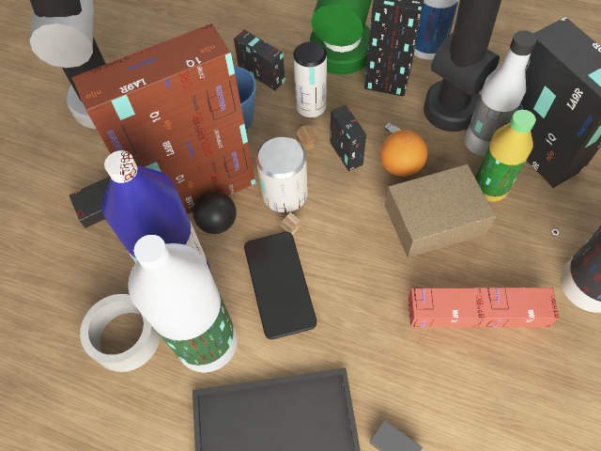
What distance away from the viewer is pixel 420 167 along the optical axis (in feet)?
2.985

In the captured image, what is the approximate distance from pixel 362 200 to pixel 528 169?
10.99 inches

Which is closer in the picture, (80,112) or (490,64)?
(490,64)

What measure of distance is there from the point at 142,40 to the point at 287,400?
2.422 feet

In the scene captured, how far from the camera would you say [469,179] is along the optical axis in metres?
0.870

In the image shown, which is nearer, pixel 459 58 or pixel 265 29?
pixel 459 58

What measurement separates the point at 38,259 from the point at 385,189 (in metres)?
0.560

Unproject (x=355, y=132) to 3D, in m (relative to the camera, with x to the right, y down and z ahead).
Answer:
(0.085, -0.143, 0.885)

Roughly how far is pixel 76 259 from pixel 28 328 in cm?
12.1

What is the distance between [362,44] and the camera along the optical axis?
1.039m

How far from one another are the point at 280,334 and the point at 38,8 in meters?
0.574

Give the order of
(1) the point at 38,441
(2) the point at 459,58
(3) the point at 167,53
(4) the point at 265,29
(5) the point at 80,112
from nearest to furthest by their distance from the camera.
(3) the point at 167,53 < (1) the point at 38,441 < (2) the point at 459,58 < (5) the point at 80,112 < (4) the point at 265,29

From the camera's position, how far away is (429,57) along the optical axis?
105.9 centimetres

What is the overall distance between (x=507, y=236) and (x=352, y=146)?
27.8 centimetres

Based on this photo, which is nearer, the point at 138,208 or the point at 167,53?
the point at 138,208

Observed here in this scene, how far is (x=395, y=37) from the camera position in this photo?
91.0cm

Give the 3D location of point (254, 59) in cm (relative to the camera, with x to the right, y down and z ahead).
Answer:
(-8.2, -29.1, 100.9)

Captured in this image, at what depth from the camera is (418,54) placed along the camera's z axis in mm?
1063

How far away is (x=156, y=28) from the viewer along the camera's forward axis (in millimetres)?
1124

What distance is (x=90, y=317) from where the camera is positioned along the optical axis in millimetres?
799

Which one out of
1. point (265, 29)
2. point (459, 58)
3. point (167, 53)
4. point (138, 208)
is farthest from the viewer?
point (265, 29)

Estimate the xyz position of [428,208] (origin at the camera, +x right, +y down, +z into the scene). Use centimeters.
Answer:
(19.0, -2.6, 84.9)

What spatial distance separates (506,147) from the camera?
80.7cm
